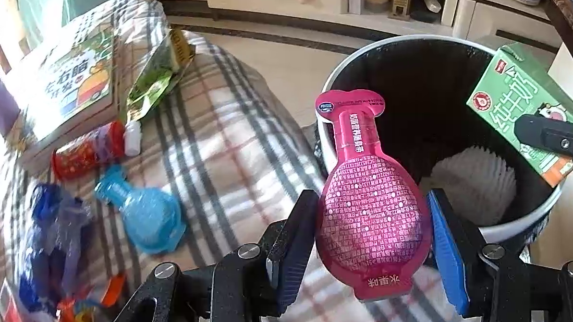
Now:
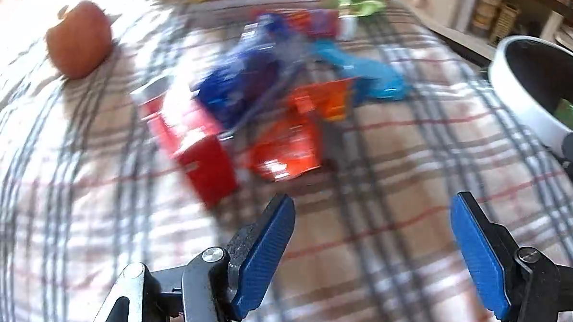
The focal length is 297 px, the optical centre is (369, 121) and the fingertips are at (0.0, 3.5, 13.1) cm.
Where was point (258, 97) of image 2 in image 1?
[59, 287]
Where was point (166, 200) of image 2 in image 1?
out of view
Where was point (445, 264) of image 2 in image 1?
out of view
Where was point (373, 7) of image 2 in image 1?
[155, 95]
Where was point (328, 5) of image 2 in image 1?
[115, 112]
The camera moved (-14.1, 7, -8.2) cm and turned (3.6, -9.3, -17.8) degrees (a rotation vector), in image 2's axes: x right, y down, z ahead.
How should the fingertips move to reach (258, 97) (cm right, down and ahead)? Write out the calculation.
Match in image 1: (59, 287)
Lens distortion: too large to triangulate
Depth by eye ≈ 19.8 cm
Right of the camera ≈ -7.8 cm
Down from the camera ≈ -1.7 cm
Offset = (right, down, depth) - fingertips = (-7.8, -1.7, 19.8) - (0.0, 3.5, 13.1) = (-7.8, -5.2, 6.7) cm
Is that point where the fingertips would close? no
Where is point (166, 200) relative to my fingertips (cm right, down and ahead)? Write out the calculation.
Match in image 1: out of view, so can't triangulate
Depth by eye ≈ 15.4 cm
Right of the camera ≈ -13.1 cm
Down from the camera ≈ 5.1 cm
Offset = (right, down, depth) - fingertips = (-13.1, 5.1, 15.4) - (0.0, 3.5, 13.1) = (-13.1, 1.6, 2.3) cm
Is that point where the fingertips would close? no
